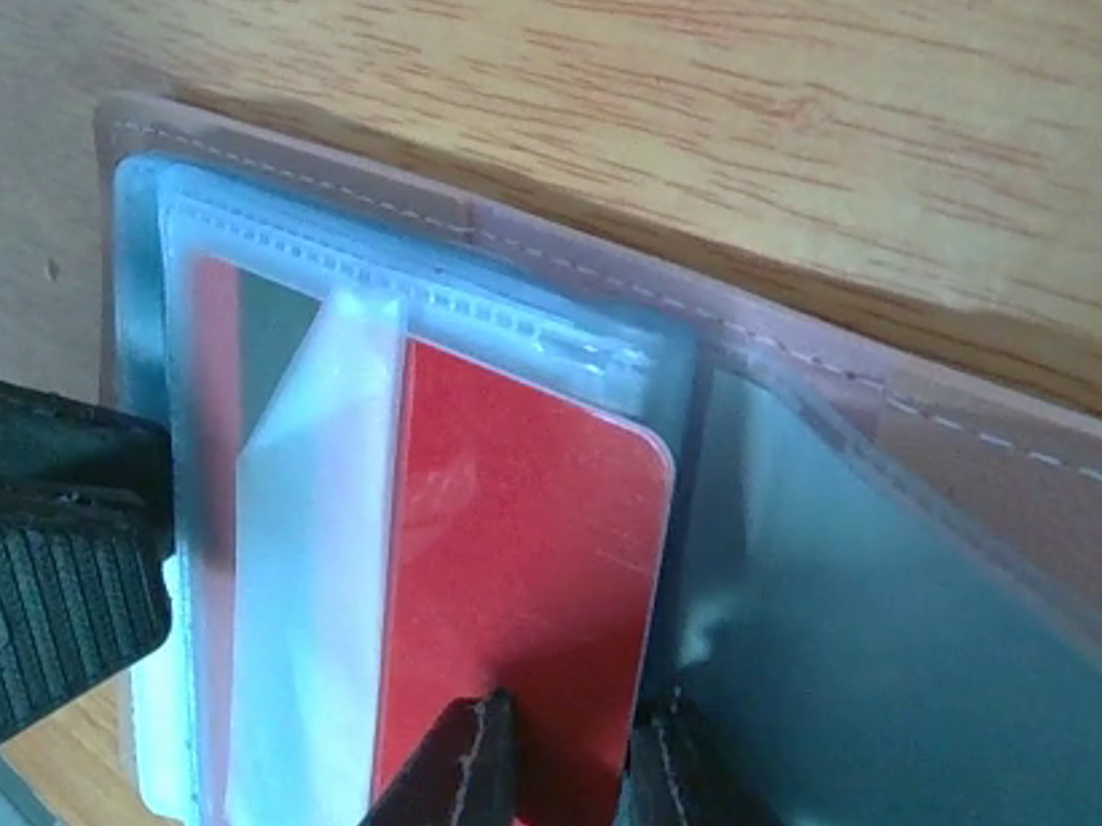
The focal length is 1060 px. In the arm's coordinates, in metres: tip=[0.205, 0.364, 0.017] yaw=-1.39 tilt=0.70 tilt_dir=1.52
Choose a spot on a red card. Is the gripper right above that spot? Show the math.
Red card: at (529, 494)
Where the gripper would land: (572, 752)
Gap right in the picture ≈ -0.001 m
Gap up in the picture ≈ 0.026 m
Picture right, in the arm's axes = (cos(yaw), sin(yaw)) = (cos(-1.39), sin(-1.39)) = (0.180, -0.984)
Picture up, in the arm's axes = (-sin(yaw), cos(yaw)) = (0.984, 0.180)
Move = gap right × picture right + gap up × picture up = -0.001 × (0.180, -0.984) + 0.026 × (0.984, 0.180) = (0.025, 0.006) m
Goal = tip + move = (0.205, 0.364) + (0.025, 0.006) = (0.230, 0.370) m
Distance to move = √(0.025² + 0.006²) = 0.026 m
Lined up (within 0.02 m)? 0.026 ≥ 0.02, so no
